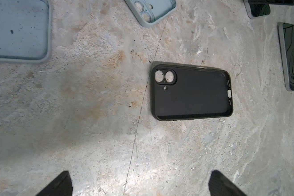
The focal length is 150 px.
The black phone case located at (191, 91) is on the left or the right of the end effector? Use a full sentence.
The side of the gripper that the black phone case located at (191, 91) is on is the right.
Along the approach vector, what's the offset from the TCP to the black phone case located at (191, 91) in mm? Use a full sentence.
The approach depth from the fingertips to the black phone case located at (191, 91) is about 148 millimeters.
